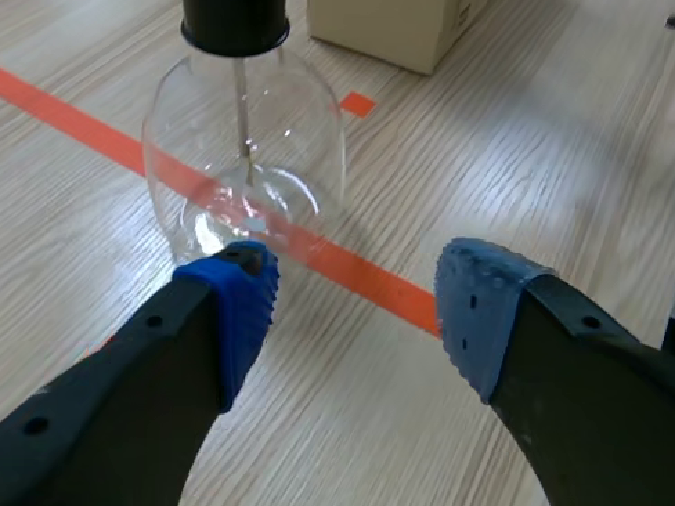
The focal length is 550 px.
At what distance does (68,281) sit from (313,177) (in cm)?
13.3

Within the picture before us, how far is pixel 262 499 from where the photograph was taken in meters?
0.21

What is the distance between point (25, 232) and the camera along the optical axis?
10.99 inches

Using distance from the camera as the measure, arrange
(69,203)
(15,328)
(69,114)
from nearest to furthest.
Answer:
(15,328) → (69,203) → (69,114)

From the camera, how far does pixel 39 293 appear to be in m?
0.26

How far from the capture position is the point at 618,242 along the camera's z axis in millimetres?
295

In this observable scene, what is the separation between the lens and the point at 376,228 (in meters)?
0.29

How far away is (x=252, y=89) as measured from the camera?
20.4 cm

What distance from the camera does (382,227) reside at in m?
0.29

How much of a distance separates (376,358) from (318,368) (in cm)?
2.7

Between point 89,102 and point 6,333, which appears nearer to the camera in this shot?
point 6,333

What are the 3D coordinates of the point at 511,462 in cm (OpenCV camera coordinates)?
(7.1, 8.5, 22.5)

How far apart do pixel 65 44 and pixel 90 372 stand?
1.220ft

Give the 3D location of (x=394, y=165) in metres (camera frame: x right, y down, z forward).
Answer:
(0.033, -0.052, 0.322)

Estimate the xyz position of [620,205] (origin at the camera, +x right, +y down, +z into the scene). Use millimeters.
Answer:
(159, -27, 311)

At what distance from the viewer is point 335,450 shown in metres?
0.23

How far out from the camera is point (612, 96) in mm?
368

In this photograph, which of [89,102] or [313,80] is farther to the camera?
[89,102]

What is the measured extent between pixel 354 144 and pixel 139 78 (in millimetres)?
155

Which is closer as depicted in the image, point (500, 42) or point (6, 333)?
point (6, 333)

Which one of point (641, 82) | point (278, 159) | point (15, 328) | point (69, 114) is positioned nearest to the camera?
point (278, 159)

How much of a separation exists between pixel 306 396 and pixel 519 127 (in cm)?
21.9
